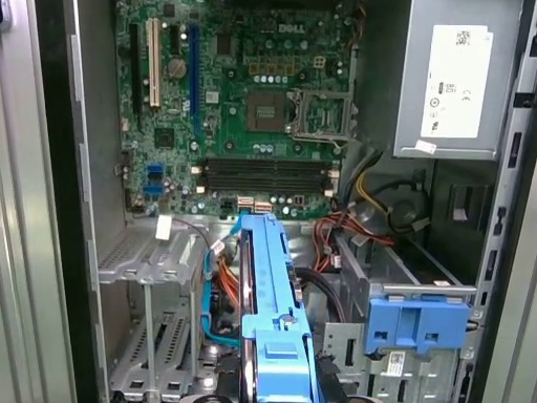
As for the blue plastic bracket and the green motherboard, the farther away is the green motherboard.
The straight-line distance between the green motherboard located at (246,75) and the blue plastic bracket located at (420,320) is 11.5 inches.
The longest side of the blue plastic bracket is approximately 3.3 inches.
